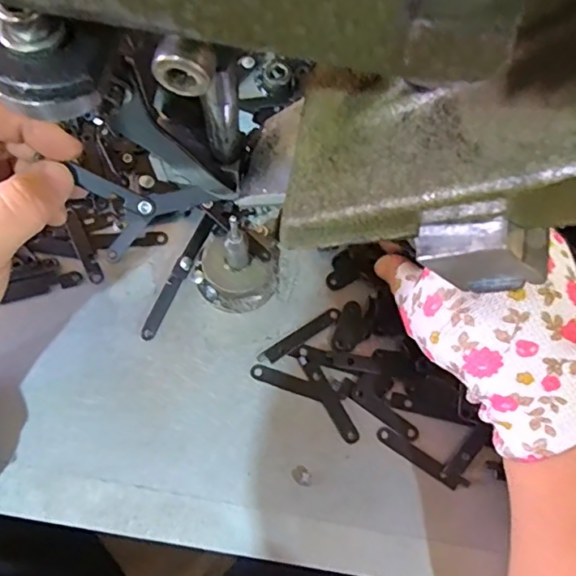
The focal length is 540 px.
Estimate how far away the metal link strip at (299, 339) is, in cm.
30.5
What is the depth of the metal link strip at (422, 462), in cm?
29.2
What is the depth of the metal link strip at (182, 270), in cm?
30.8
